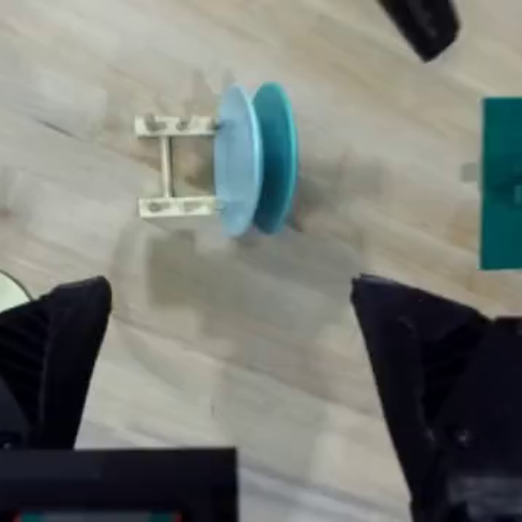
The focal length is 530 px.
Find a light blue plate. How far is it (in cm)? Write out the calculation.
Pixel: (239, 152)
Edges: (237, 87), (237, 235)
Size in pixels = 235 - 87 = 148 px
Actual size: about 11.1 cm
Depth = focal length * actual size / size in pixels = 530 * 11.1 / 148 = 39.8 cm
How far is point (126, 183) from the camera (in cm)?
46.1
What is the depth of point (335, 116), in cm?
47.6
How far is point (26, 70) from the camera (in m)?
0.441
